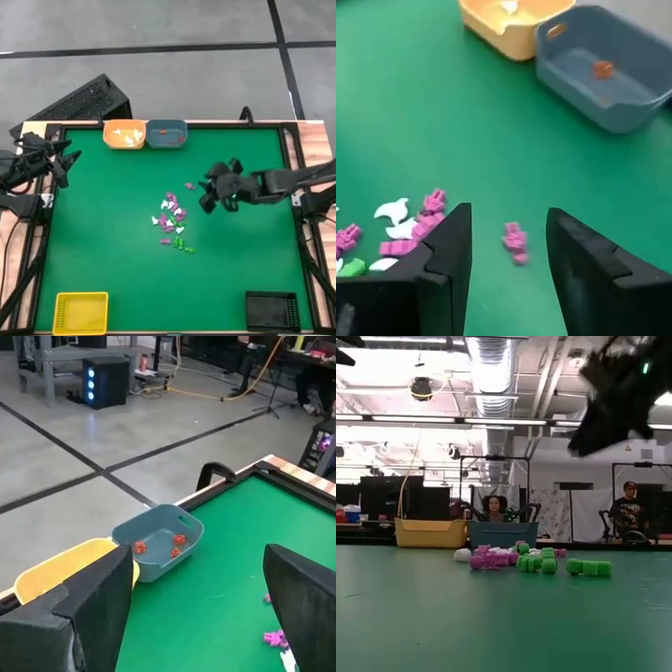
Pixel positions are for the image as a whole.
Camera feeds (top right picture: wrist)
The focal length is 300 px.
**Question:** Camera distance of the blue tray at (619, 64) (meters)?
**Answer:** about 0.348 meters

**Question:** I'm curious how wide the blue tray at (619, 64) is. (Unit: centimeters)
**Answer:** about 11.2 centimeters

